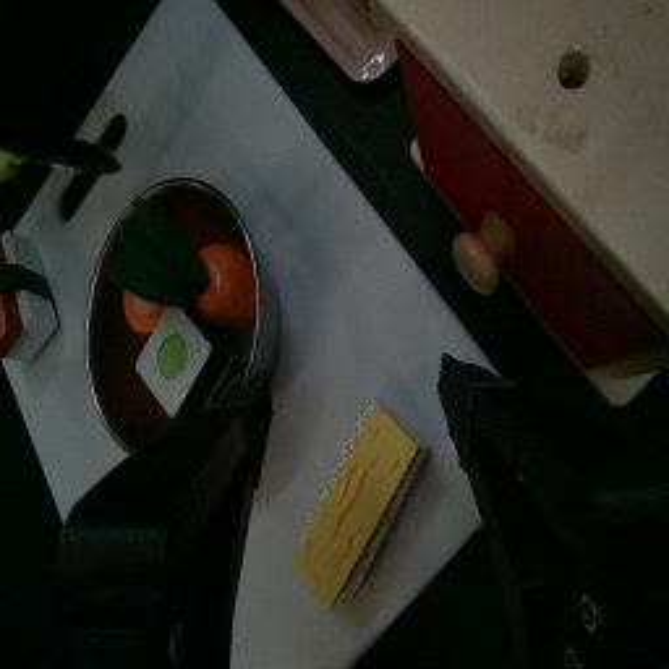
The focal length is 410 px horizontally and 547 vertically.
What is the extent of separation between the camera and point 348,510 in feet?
0.64

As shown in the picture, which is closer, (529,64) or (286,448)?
(529,64)

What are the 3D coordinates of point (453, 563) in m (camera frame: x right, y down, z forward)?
(0.058, 0.086, 0.204)

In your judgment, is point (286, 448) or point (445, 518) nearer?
point (445, 518)

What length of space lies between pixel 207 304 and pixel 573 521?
190 mm

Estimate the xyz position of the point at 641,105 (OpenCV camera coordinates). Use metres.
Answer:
(0.081, -0.045, 0.108)

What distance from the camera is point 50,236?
12.65 inches

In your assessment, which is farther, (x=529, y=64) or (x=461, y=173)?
(x=461, y=173)

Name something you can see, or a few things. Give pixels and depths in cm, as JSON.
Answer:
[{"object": "yellow block", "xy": [364, 495], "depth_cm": 19.2}]

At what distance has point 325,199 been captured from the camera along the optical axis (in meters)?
0.25

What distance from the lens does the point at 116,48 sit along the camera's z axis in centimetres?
32.6

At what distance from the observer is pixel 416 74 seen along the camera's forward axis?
150mm

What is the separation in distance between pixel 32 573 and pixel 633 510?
1.181ft

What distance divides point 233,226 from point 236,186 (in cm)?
6.0

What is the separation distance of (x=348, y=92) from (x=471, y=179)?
0.12 metres

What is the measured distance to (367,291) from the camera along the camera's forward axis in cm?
23.3

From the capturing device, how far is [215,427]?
0.336 feet

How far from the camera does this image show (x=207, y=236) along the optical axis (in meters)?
0.25
